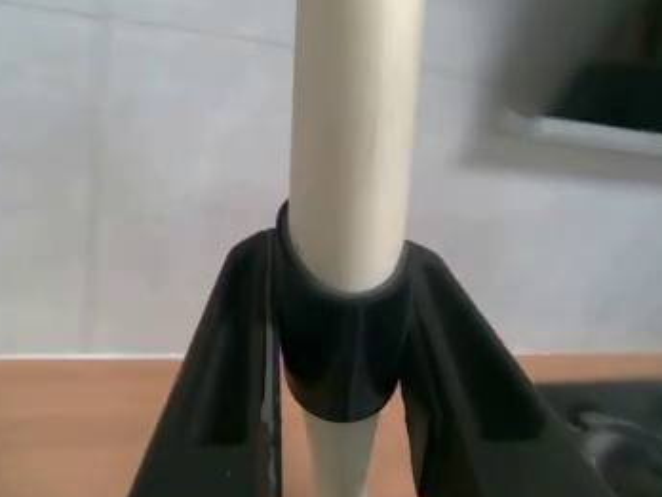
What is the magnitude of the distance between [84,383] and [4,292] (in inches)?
5.53

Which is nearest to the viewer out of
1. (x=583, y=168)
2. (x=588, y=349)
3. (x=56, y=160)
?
(x=56, y=160)

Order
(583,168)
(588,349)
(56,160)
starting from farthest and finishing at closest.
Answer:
(588,349) → (583,168) → (56,160)

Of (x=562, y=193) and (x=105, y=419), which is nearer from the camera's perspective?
(x=105, y=419)

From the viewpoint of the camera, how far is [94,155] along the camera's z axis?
643mm

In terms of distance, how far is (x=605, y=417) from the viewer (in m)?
0.94

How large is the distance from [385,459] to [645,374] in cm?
67.0

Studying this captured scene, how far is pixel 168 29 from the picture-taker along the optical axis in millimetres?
607

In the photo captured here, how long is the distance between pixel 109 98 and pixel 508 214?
1.769 ft

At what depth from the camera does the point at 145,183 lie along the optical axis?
67.7cm

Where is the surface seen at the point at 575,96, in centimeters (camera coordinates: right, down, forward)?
(27.8, -17.3, 74.2)

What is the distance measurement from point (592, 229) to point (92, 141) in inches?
27.86

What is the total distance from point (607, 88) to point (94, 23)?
55.4cm

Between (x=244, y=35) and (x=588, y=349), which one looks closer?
(x=244, y=35)

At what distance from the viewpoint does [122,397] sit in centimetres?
69.6

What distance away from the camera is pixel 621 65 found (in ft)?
2.32

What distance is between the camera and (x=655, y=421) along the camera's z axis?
97.9 cm

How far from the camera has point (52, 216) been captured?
26.06 inches

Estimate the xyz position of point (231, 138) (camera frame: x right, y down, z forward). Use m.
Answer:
(-0.111, -0.120, 0.684)

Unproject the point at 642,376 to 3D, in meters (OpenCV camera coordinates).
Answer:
(0.547, 0.227, 1.119)

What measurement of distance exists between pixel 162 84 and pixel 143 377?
1.124 ft

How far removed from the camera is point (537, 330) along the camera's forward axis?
40.50 inches
